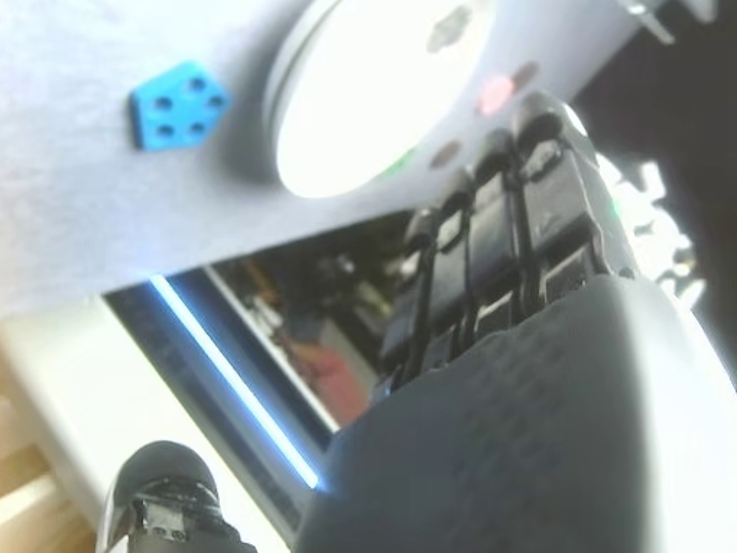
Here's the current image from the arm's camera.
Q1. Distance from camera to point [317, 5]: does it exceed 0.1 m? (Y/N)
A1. Y

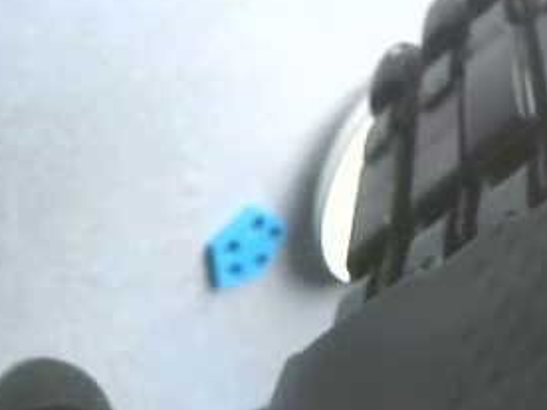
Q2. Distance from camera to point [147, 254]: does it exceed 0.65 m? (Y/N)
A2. N

